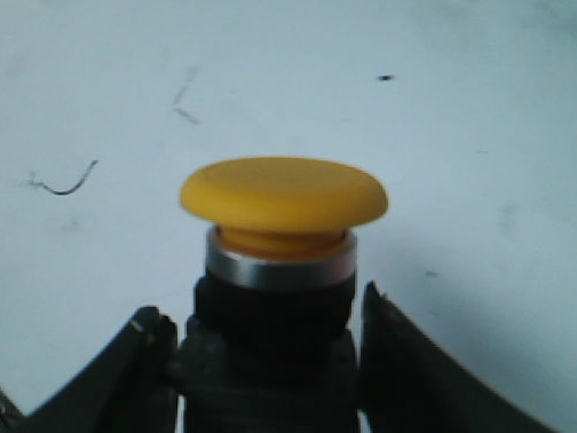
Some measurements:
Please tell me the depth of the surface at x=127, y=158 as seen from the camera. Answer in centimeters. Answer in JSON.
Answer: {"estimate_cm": 33.1}
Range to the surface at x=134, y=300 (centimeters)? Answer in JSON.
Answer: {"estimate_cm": 31.9}
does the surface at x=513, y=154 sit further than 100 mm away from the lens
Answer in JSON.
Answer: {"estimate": true}
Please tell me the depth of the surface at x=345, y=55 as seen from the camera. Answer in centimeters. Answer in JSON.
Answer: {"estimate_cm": 30.9}
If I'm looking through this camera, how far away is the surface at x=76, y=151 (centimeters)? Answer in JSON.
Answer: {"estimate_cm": 33.9}
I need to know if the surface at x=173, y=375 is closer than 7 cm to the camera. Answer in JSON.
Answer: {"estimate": false}
